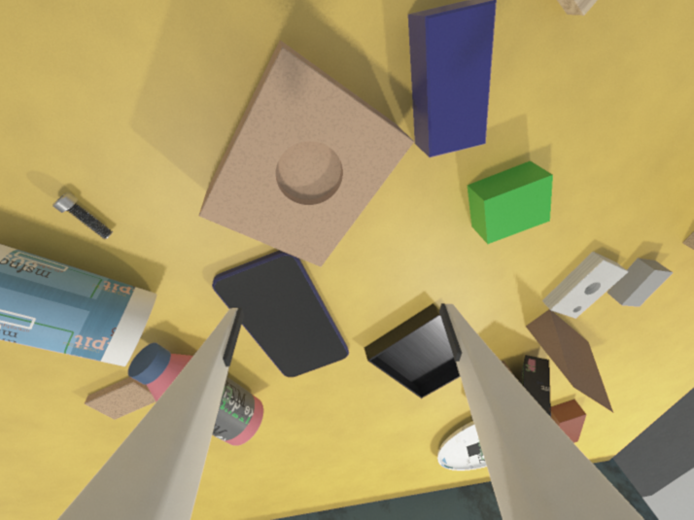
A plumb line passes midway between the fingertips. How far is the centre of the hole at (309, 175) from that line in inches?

0.3

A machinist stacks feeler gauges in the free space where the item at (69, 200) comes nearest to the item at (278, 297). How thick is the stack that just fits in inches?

2.9

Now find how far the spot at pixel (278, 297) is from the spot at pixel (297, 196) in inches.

4.1

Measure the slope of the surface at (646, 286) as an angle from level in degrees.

1

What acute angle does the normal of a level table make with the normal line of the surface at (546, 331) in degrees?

90

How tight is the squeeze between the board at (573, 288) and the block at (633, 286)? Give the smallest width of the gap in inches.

0.8

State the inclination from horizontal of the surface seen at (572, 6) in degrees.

89

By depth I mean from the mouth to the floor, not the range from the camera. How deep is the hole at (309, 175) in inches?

0.3

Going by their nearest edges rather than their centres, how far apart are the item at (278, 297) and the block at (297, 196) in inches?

0.6

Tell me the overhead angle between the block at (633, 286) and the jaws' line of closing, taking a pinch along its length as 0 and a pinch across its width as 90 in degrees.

75

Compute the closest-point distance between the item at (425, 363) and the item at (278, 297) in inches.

0.7

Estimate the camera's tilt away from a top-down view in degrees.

39

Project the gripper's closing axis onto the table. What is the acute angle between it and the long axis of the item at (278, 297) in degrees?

72

